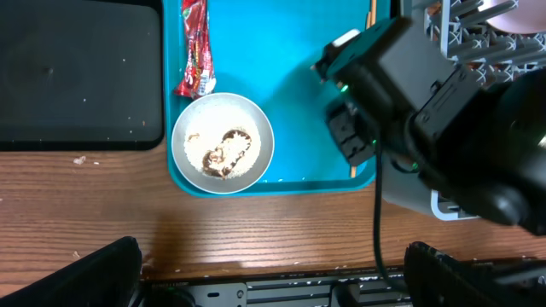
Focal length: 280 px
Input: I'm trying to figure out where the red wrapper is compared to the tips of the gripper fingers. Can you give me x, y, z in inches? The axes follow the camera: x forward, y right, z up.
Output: 8.8, -3.4, 4.5
